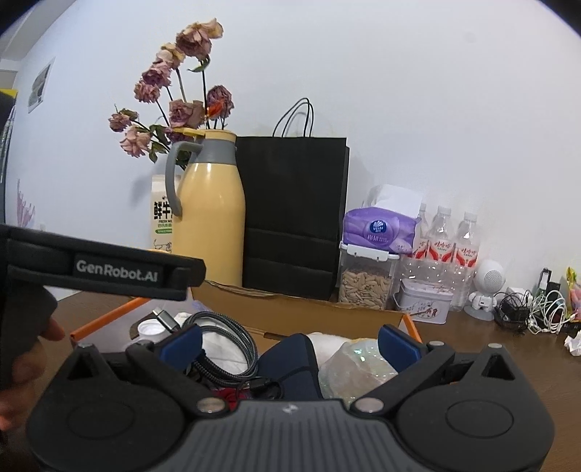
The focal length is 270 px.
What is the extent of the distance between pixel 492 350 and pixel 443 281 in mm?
517

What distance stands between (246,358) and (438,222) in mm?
492

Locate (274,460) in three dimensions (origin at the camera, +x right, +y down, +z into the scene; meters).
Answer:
(-0.003, 0.036, 0.040)

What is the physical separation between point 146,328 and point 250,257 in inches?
14.21

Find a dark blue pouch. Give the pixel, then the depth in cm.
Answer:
[291, 359], 24.2 cm

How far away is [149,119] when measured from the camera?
2.313 ft

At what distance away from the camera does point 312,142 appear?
0.487 m

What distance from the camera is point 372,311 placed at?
1.125 feet

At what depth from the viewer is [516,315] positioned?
449mm

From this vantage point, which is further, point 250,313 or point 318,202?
point 318,202

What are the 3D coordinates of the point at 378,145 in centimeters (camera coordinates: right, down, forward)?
(19.5, -26.3, 54.8)

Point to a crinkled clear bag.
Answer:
(355, 367)

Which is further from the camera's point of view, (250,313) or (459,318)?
(459,318)

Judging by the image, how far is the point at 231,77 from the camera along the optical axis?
0.603m

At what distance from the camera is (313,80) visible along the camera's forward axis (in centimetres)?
55.1

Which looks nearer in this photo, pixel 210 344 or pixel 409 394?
pixel 409 394

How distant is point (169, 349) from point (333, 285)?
0.468 meters

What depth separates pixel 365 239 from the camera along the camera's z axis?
1.557ft

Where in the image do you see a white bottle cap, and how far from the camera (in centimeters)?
(149, 328), 22.4 centimeters

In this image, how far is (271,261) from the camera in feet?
1.840
